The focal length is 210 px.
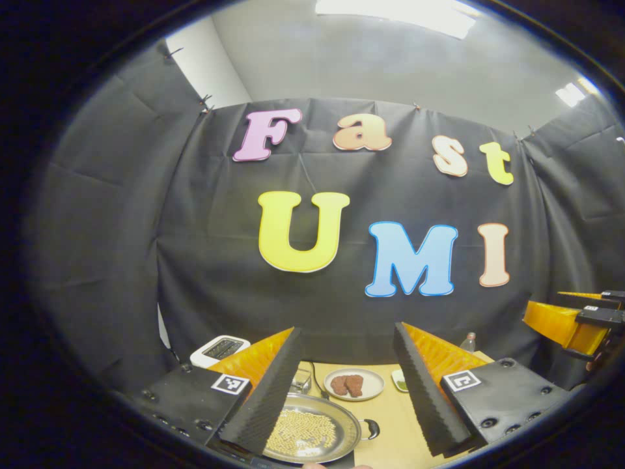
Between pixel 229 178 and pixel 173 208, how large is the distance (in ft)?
1.140

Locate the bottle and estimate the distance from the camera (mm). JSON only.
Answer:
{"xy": [469, 342], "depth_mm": 477}

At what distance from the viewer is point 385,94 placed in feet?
5.795

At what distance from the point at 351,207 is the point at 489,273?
2.299 ft

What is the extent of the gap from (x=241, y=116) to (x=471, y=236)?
1.289 metres

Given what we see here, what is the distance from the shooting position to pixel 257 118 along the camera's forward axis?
88.5 cm

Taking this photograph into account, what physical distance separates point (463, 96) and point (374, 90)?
103.8cm

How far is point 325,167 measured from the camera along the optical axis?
0.801 m

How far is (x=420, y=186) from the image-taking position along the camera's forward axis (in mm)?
734

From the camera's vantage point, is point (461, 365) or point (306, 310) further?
point (306, 310)

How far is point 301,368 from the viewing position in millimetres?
679

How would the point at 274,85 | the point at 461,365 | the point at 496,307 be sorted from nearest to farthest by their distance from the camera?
1. the point at 461,365
2. the point at 496,307
3. the point at 274,85

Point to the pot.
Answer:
[316, 433]

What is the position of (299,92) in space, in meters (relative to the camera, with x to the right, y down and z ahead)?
(-0.252, -2.083, 2.101)

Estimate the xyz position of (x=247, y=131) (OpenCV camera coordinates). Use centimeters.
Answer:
(-33.7, -56.1, 86.9)

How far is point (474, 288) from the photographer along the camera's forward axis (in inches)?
25.67

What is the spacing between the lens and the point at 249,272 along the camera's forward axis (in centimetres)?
78.4

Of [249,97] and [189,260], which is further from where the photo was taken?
[249,97]

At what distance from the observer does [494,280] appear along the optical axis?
0.637m
